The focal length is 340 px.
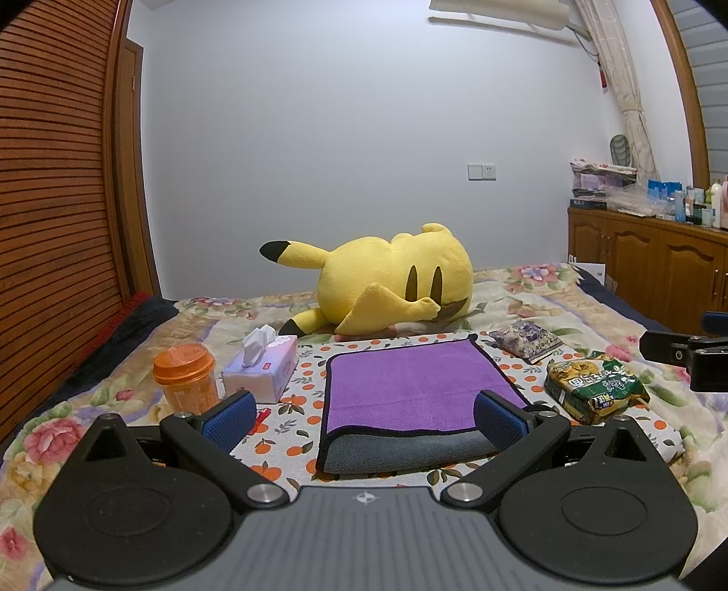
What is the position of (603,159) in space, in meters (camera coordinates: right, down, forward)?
(1.560, -1.035, 1.665)

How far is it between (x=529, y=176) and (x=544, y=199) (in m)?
0.174

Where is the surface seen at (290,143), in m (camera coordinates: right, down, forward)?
(-0.420, -0.936, 1.643)

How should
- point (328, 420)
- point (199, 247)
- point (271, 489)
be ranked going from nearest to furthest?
point (271, 489) → point (328, 420) → point (199, 247)

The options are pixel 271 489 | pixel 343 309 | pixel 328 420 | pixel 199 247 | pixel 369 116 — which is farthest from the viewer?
pixel 199 247

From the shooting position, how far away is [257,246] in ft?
5.953

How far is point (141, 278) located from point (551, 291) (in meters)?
1.997

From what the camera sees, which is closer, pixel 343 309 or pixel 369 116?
pixel 343 309

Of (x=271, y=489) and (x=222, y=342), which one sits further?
(x=222, y=342)

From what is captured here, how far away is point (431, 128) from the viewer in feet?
5.397

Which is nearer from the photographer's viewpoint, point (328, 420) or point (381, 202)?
point (328, 420)

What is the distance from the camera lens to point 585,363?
456 millimetres

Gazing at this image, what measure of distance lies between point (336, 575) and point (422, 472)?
34.6 centimetres

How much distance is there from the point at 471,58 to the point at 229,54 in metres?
1.429

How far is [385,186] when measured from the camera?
1.745 meters

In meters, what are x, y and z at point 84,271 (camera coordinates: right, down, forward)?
(-0.742, -0.116, 0.650)

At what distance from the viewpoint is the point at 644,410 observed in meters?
0.364

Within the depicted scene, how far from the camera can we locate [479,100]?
62.51 inches

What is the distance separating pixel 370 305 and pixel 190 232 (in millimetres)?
1556

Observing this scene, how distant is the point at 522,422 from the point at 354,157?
5.973 ft

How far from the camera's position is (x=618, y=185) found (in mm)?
1445

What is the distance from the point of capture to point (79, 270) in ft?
2.068

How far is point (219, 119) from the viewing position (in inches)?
61.46
